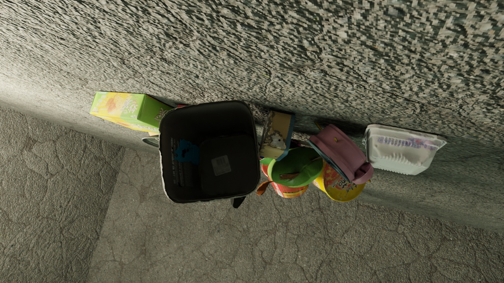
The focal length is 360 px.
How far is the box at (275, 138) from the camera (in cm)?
79.4
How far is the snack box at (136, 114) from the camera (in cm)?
99.4
